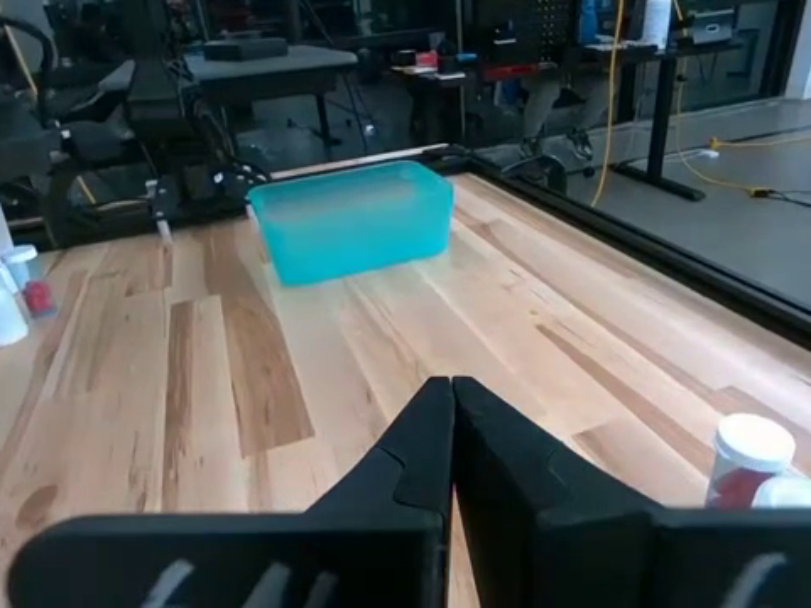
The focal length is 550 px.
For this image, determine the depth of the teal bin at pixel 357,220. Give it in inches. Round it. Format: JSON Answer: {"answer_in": 19}
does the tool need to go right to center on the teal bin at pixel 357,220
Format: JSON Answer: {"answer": false}
